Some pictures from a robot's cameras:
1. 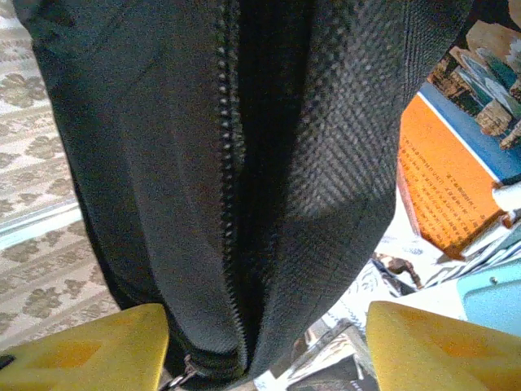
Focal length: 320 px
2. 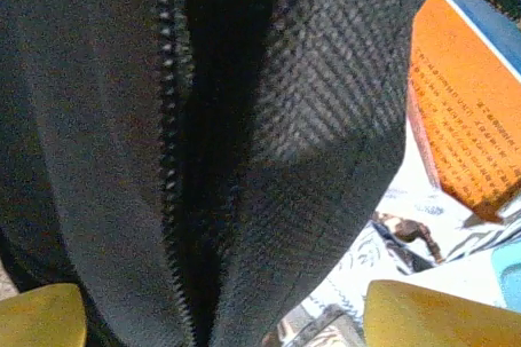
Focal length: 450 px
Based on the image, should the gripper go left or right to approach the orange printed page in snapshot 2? Right
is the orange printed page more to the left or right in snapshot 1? Right
